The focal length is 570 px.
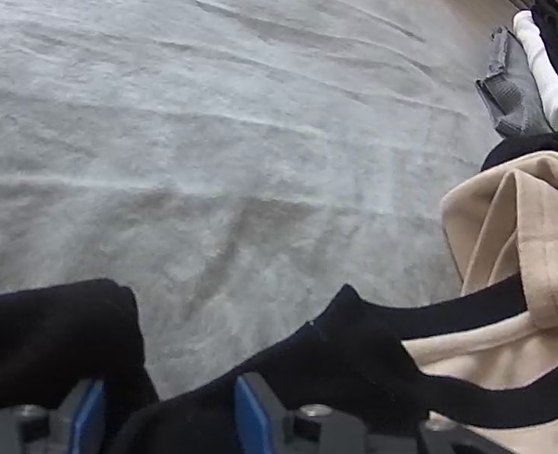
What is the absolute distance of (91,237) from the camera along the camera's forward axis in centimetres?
19.3

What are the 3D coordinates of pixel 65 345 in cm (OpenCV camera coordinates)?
(-5.5, 3.1, 13.9)

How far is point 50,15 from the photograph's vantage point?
10.58 inches

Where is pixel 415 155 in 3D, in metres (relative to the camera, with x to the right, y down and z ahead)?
(0.087, -0.045, 0.356)

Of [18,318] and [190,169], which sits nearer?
[18,318]

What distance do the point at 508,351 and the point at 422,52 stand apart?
35.7 cm

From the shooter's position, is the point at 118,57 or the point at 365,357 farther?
the point at 118,57

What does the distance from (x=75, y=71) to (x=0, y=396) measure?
0.552 feet

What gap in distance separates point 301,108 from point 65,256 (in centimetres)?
18.2

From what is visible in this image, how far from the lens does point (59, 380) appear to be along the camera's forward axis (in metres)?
0.138

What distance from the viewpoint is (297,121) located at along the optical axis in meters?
0.311

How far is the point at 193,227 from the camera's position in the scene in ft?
0.724

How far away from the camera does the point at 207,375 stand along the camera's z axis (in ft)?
0.596

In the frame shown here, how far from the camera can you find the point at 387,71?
1.401ft

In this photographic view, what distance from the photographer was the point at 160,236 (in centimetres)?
21.0

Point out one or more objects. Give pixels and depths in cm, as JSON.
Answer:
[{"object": "black-and-cream garment", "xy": [535, 262], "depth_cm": 22.5}]

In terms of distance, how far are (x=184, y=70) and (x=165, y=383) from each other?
178 millimetres

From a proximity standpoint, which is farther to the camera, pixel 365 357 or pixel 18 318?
pixel 365 357
